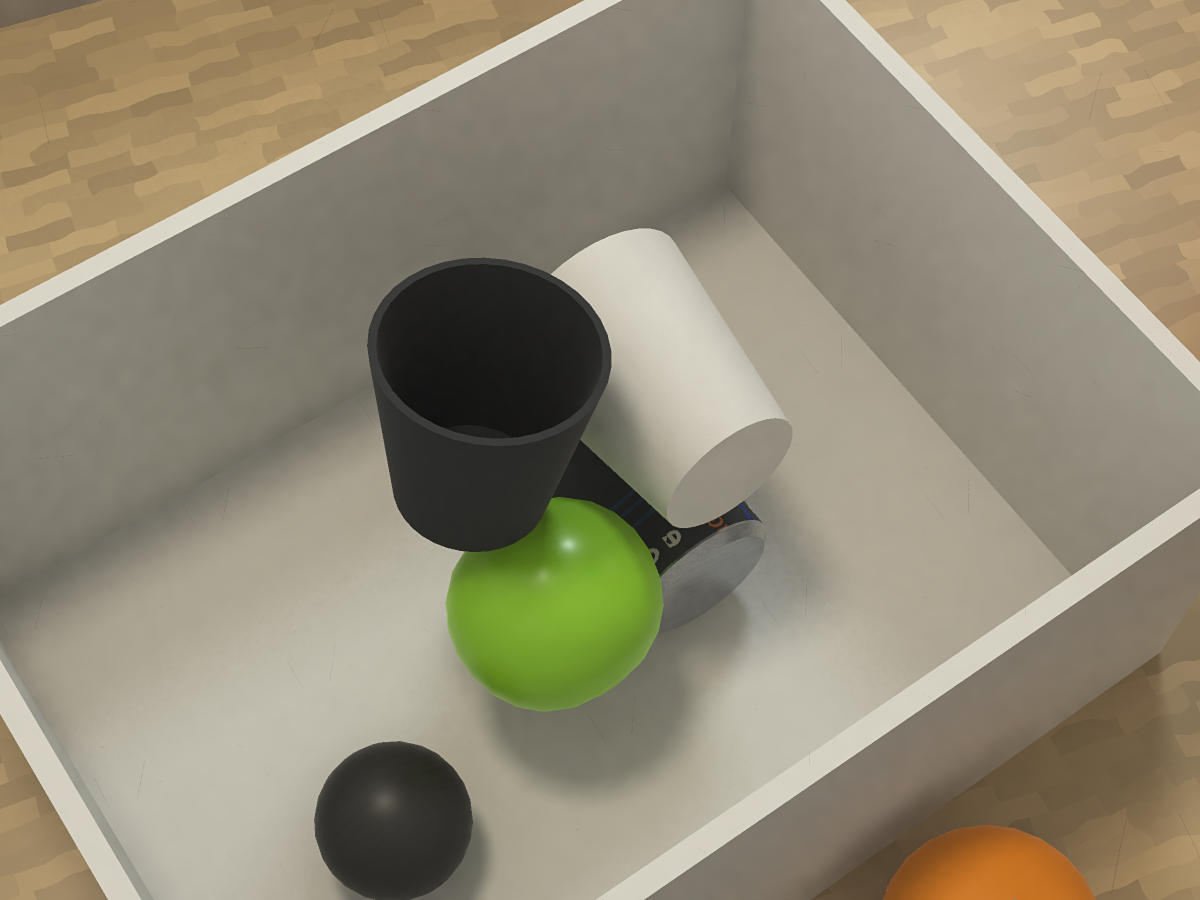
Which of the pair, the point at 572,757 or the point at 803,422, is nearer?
the point at 572,757

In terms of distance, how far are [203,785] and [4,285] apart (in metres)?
0.264

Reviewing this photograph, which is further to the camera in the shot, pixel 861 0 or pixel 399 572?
pixel 861 0

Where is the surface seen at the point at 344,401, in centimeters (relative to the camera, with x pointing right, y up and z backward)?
(-11.2, 2.1, -86.1)

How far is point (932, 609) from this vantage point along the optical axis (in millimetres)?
815

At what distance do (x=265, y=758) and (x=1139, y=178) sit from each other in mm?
486

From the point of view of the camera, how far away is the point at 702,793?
0.776 m

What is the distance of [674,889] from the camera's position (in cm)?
60.0

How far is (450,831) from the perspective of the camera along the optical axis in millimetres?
720

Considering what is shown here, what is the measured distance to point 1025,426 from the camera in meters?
0.792

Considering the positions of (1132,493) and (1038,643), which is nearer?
(1038,643)

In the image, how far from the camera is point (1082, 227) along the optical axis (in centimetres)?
91.4

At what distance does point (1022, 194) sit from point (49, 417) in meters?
0.371

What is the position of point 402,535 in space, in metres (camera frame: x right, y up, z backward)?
(-0.084, -0.036, -0.829)

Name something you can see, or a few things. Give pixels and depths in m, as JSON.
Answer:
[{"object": "ball", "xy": [393, 821], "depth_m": 0.710}]

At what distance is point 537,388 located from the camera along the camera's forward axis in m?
0.708

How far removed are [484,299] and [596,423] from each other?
0.215 ft

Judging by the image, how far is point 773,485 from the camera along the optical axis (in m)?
0.843
